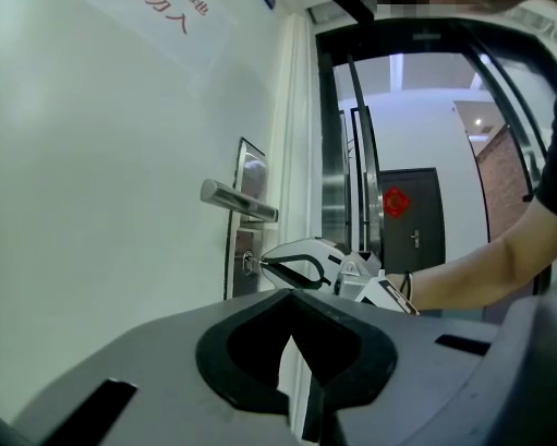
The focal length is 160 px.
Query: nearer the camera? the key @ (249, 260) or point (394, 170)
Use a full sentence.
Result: Comparing how far the key @ (249, 260) and point (394, 170) are from the camera, the nearer is the key @ (249, 260).
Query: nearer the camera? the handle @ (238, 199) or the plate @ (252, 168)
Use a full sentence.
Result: Comparing how far the handle @ (238, 199) and the plate @ (252, 168) are from the camera, the nearer is the handle.
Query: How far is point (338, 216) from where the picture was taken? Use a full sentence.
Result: Point (338, 216) lies at roughly 52.6 centimetres from the camera.
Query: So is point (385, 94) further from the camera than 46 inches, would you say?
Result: Yes.
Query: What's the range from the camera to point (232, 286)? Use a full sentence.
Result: The distance between the lens and point (232, 286) is 23.2 centimetres.
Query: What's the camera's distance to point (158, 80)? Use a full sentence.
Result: Looking through the camera, point (158, 80) is about 12.1 centimetres away.
